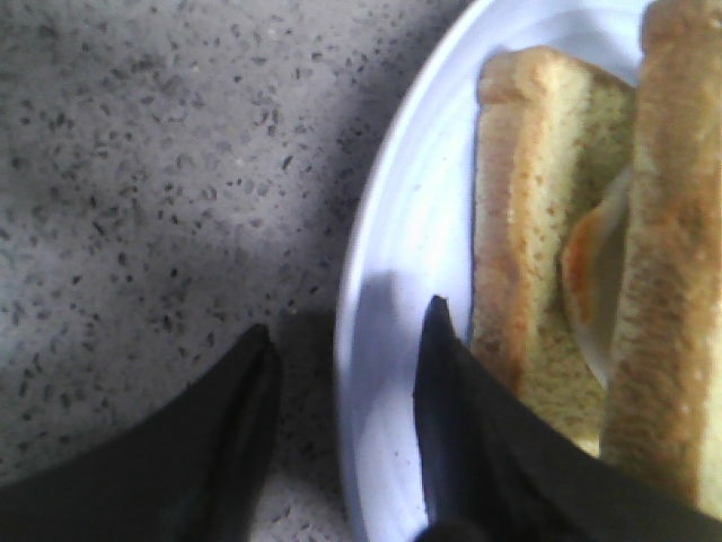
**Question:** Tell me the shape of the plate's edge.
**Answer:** Smoothly curved

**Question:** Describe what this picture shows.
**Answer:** Two dark gripper fingers reach towards a white plate holding slices of bread with a pale, brown-edged item between them, on a speckled grey surface.

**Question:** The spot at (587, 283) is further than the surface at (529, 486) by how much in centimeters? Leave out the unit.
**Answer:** 6.7

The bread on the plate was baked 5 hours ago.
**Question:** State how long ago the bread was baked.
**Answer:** 5 hours ago

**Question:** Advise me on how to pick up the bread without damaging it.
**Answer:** Grip it lightly by its crust so that it doesn't get squashed.

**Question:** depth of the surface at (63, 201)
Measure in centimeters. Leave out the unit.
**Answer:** 11.3

